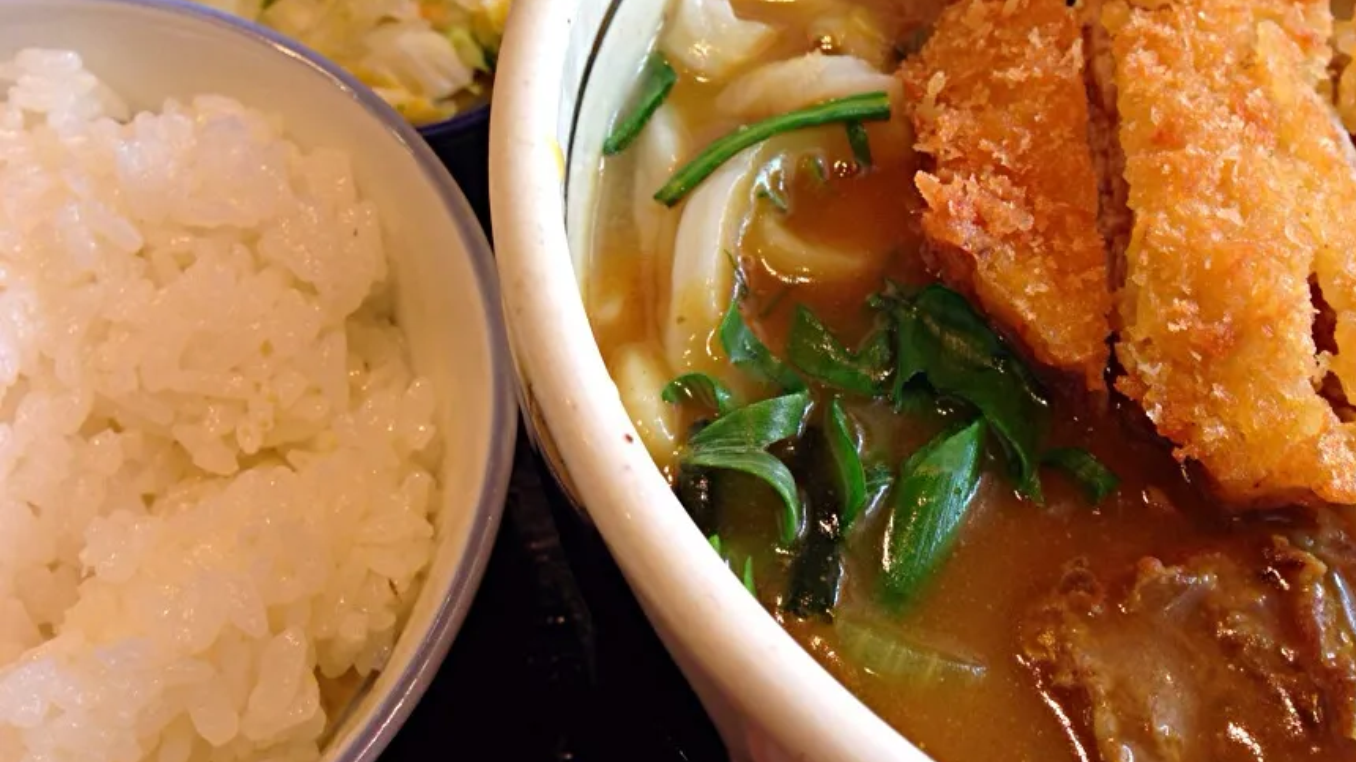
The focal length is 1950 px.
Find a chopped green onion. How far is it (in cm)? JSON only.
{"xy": [768, 130], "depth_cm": 27.2}
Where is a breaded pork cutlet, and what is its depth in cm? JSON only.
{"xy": [1262, 232], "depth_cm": 25.0}
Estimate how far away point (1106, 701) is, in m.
0.234
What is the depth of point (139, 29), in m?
0.310
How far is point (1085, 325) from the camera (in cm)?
25.3
